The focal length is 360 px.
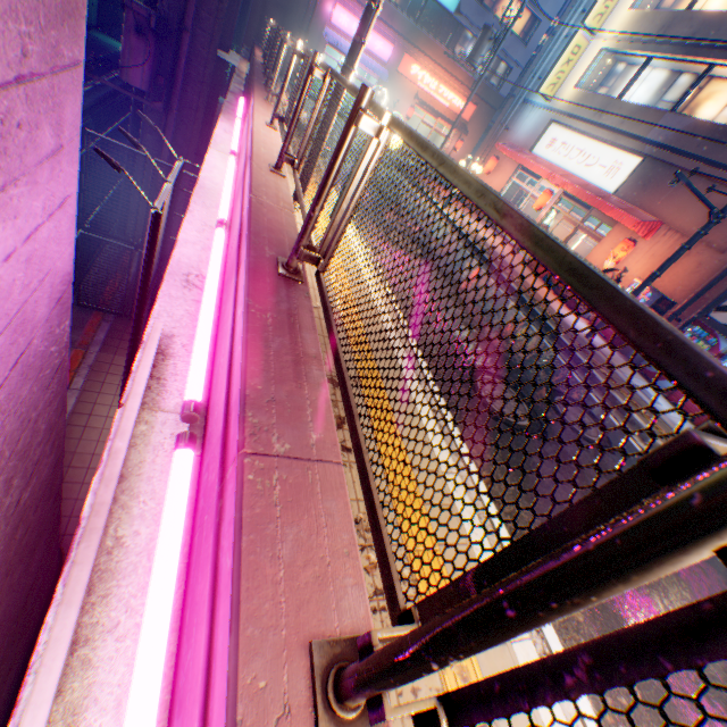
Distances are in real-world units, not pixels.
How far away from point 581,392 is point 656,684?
18.9 feet

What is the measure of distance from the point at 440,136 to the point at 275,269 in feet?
119

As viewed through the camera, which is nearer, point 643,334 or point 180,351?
point 643,334

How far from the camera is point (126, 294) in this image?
10.5 m

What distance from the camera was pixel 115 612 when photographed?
1.55 m

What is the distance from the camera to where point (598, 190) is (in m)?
14.6

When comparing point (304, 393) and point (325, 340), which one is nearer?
point (304, 393)

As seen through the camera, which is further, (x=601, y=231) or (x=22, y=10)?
(x=601, y=231)

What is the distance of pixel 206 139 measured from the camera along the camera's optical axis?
23.1m

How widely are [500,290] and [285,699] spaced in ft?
38.7

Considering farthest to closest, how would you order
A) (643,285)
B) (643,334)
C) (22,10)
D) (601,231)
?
1. (601,231)
2. (643,285)
3. (22,10)
4. (643,334)

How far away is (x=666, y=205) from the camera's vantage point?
1280 cm

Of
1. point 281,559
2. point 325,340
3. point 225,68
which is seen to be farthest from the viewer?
point 225,68

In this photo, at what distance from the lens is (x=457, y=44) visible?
87.1 ft

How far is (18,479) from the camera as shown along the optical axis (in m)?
2.93

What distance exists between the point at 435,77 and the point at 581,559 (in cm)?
3472

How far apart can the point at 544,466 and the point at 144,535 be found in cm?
487

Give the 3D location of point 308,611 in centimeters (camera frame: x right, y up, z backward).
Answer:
(-18, -82, -120)

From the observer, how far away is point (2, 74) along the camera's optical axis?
146 centimetres

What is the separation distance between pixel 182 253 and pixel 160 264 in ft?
15.7

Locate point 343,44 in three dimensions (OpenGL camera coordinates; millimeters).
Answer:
(-1340, 21476, -24500)

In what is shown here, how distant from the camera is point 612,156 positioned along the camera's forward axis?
14.9m

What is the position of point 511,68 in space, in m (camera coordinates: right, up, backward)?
(11.30, 22.48, -27.72)
